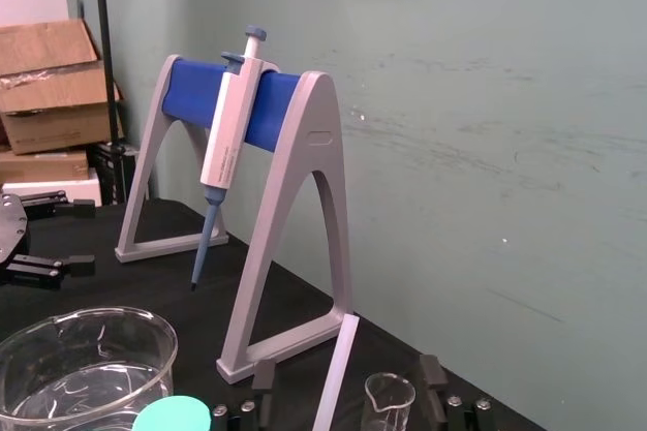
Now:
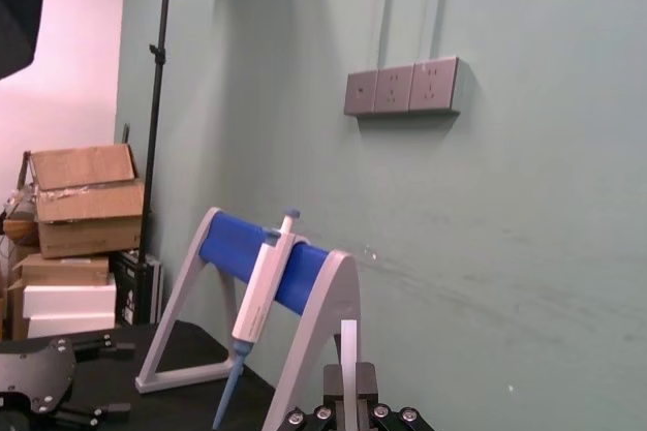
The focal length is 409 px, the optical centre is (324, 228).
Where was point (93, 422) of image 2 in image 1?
[53, 273]
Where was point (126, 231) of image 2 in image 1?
[100, 120]
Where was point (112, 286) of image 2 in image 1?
[94, 180]
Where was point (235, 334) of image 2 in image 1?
[203, 180]
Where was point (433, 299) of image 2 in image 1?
[425, 157]
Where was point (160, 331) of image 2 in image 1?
[132, 197]
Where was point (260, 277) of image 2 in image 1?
[225, 111]
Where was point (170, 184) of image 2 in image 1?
[138, 64]
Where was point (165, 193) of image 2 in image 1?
[135, 76]
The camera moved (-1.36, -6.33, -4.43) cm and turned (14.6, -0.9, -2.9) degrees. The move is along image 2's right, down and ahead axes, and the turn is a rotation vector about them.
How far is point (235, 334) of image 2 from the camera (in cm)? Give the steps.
In image 1: (203, 180)
Lens distortion: small
Without the rotation = (203, 180) rotated by (-14.6, 0.9, 2.9) degrees = (210, 279)
Shift in y = 279 - 334 = -55 px
Pixels from centre = 279 - 228 = 51 px
Depth = (focal length · move down - pixels from centre · move ahead) / shift = (409 · (-6.33) - 51 · (-4.43)) / (-55) = (-2588.97 - (-225.93)) / (-55) = -2363.04 / (-55) = 43.0 cm
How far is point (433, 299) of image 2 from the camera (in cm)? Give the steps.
In image 1: (425, 157)
Lens distortion: small
Without the rotation = (425, 157) rotated by (-14.6, 0.9, 2.9) degrees = (432, 267)
Shift in y = 267 - 299 = -32 px
Pixels from centre = 267 - 228 = 39 px
Depth = (focal length · move down - pixels from centre · move ahead) / shift = (409 · (-6.33) - 39 · (-4.43)) / (-32) = (-2588.97 - (-172.77)) / (-32) = -2416.2 / (-32) = 75.5 cm
